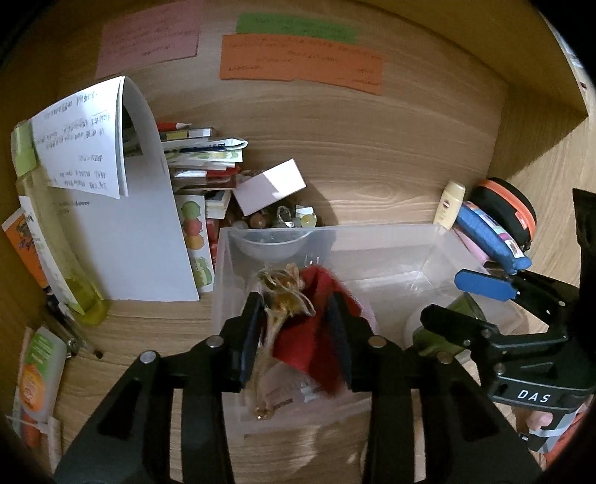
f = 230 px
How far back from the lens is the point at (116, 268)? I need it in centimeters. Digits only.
17.9

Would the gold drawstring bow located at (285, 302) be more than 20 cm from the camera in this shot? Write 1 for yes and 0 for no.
0

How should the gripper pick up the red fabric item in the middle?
Close the jaws gently around the soft red fabric and lift it slowly so the cord doesn't snag.

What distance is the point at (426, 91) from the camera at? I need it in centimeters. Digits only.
25.0

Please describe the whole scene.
Black gripper jaws reach into a wooden compartment holding a clear plastic bin with a red fabric item inside. Papers, a bottle and assorted small items are crowded along the left and back, with a few more items at the right. Colored paper notes with handwriting are stuck to the back wall.

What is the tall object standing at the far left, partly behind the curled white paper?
A clear bottle with a green cap

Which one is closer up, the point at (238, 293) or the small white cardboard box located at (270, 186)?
point at (238, 293)

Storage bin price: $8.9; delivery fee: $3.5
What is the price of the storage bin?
$8.9

